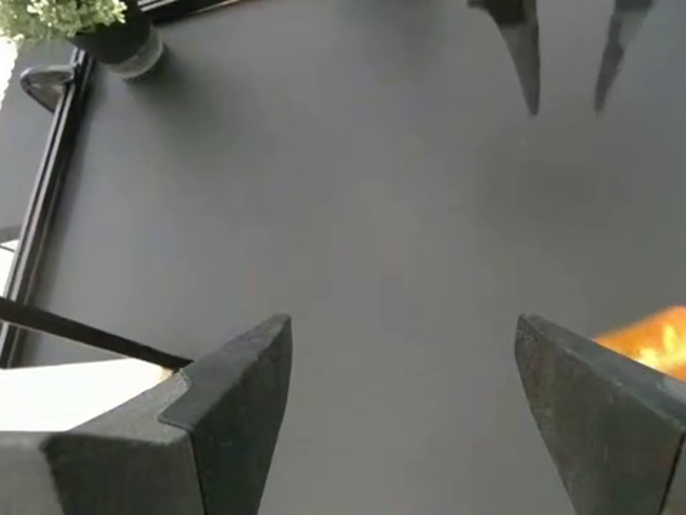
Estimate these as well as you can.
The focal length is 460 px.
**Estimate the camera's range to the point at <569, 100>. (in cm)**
I'd estimate 35.6 cm.

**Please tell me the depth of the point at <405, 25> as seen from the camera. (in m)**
The point at <405, 25> sits about 0.443 m away.

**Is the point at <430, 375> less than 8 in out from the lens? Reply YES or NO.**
NO

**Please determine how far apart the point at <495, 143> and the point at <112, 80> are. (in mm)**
Roughly 457 mm.

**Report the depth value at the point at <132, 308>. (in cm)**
Roughly 41.8 cm.

